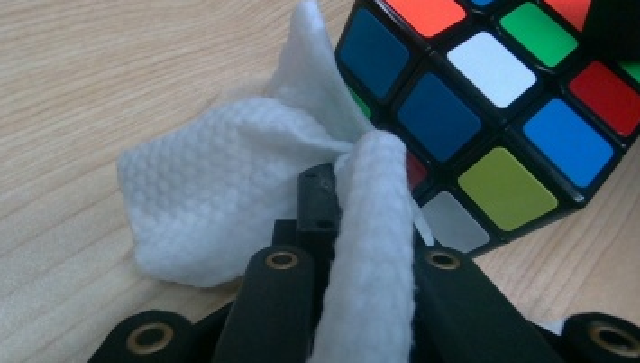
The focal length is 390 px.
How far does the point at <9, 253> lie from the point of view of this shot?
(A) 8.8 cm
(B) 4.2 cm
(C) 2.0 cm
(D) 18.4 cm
(A)
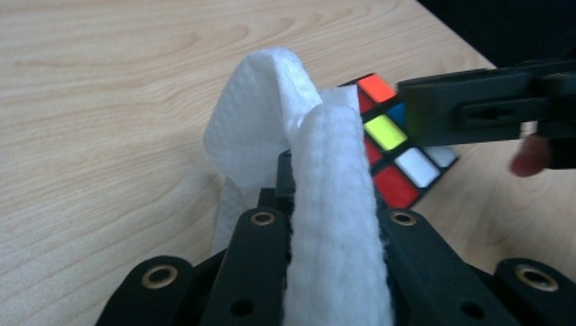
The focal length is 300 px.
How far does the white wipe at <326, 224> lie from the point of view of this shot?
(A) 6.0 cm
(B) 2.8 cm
(A)
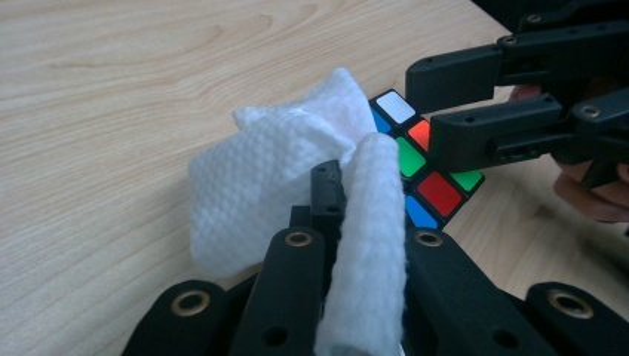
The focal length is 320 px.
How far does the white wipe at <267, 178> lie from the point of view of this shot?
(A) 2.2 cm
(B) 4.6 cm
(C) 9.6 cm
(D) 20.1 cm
(C)
